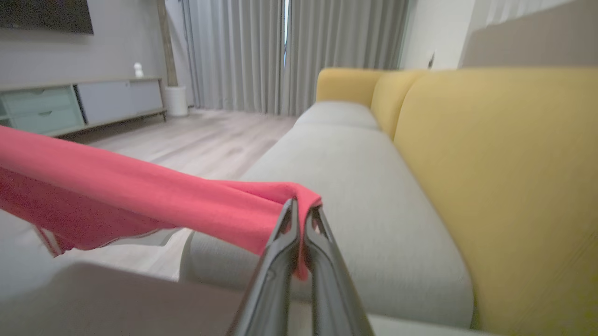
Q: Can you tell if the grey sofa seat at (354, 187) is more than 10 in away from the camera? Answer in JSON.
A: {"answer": true}
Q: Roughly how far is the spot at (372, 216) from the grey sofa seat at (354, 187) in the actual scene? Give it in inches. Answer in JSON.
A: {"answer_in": 4.9}
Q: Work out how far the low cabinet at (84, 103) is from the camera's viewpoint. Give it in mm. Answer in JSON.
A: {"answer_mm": 1765}
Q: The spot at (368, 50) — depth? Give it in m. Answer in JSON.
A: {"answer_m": 2.949}
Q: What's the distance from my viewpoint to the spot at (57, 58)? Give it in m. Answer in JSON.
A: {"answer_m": 1.799}
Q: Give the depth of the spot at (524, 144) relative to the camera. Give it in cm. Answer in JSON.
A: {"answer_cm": 36.7}
